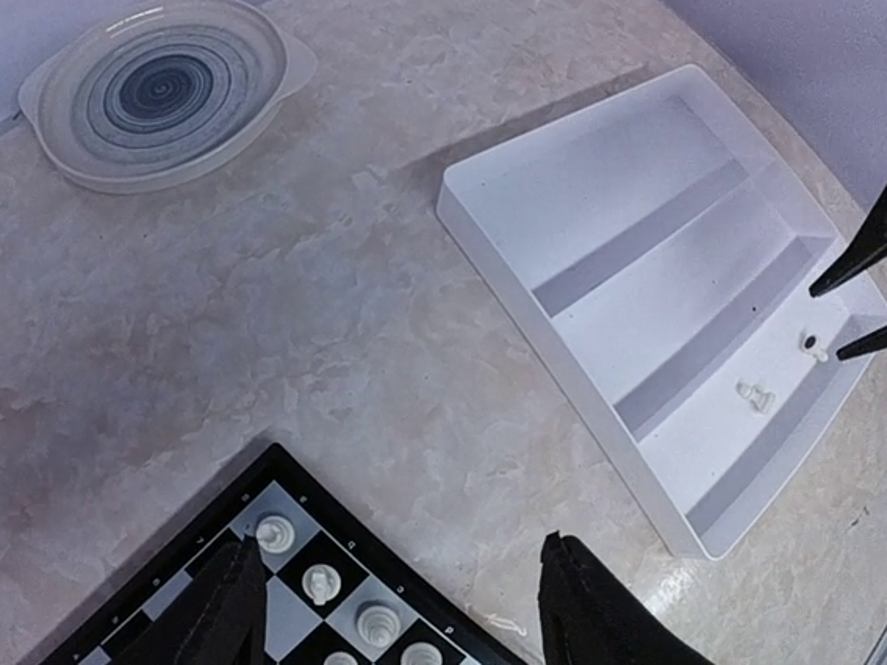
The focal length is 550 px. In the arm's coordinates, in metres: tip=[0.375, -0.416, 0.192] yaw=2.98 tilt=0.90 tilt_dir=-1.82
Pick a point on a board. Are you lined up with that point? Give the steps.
Board: at (307, 632)
Spot straight below the gripper: (362, 551)
Gap right in the image ≈ -0.026 m
Gap up in the image ≈ -0.041 m
Image right, in the arm's axes = (cos(yaw), sin(yaw)) = (cos(2.98), sin(2.98)) = (-0.987, 0.161)
Image up, in the arm's axes = (-sin(yaw), cos(yaw)) = (-0.161, -0.987)
Move = gap right × image right + gap up × image up = -0.026 × (-0.987, 0.161) + (-0.041) × (-0.161, -0.987) = (0.032, 0.036) m
Target = tip + move = (0.375, -0.416) + (0.032, 0.036) = (0.407, -0.380) m
Length of the move = √(0.032² + 0.036²) = 0.048 m
Lined up (within 0.02 m)? 0.048 ≥ 0.02, so no
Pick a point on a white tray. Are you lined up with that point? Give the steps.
White tray: at (651, 244)
Spot straight below the gripper: (362, 551)
Gap right in the image ≈ 0.193 m
Gap up in the image ≈ 0.180 m
Image right, in the arm's axes = (cos(yaw), sin(yaw)) = (cos(2.98), sin(2.98)) = (-0.987, 0.161)
Image up, in the arm's axes = (-sin(yaw), cos(yaw)) = (-0.161, -0.987)
Move = gap right × image right + gap up × image up = 0.193 × (-0.987, 0.161) + 0.180 × (-0.161, -0.987) = (-0.219, -0.147) m
Target = tip + move = (0.375, -0.416) + (-0.219, -0.147) = (0.156, -0.563) m
Length of the move = √((-0.219)² + (-0.147)²) = 0.264 m
Lined up (within 0.02 m)? 0.264 ≥ 0.02, so no
